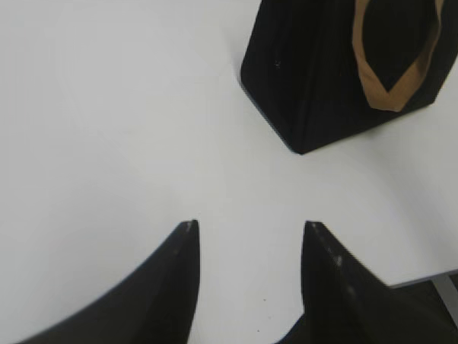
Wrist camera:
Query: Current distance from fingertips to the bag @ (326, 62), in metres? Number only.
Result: 0.291
